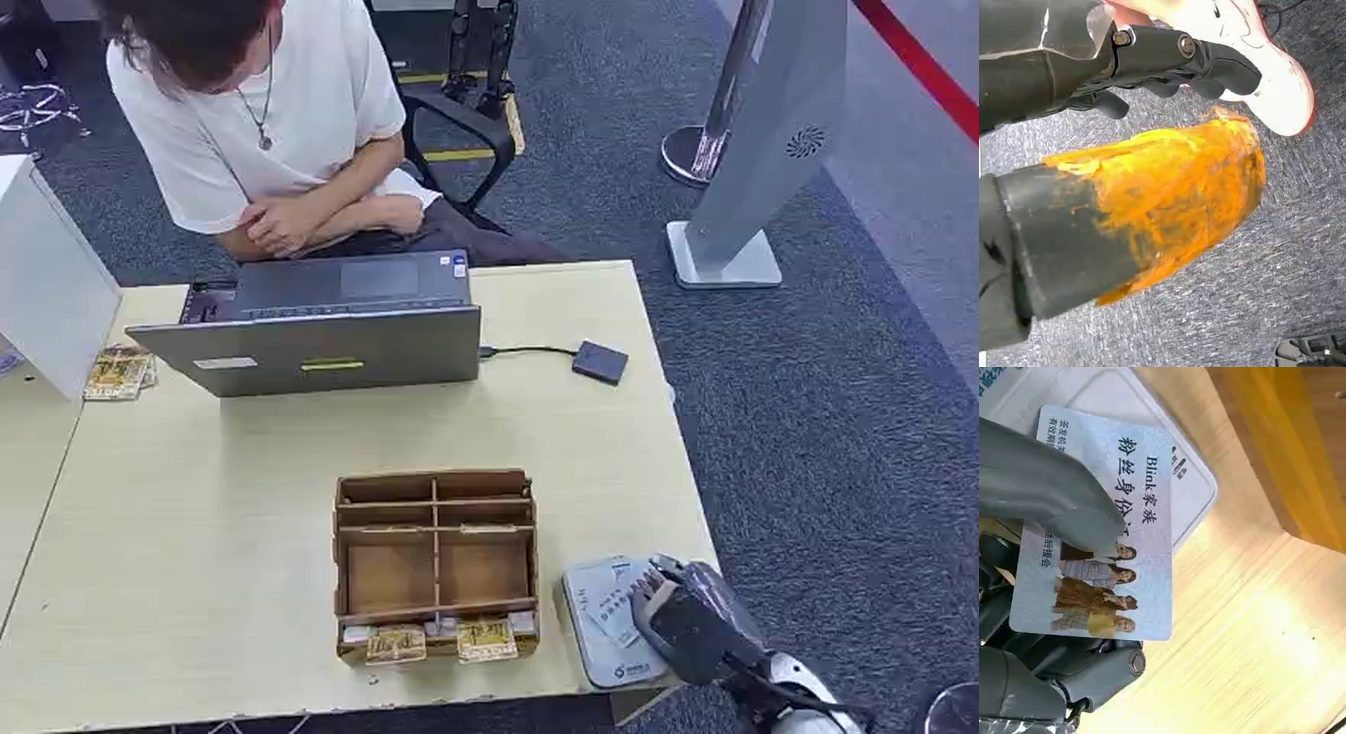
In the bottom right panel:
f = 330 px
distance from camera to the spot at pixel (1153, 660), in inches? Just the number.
10.6
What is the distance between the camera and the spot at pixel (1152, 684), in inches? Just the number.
10.8
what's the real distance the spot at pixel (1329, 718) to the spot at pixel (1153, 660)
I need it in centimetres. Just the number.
26.5
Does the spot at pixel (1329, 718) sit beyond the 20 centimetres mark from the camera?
yes
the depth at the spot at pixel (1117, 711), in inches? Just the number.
10.4
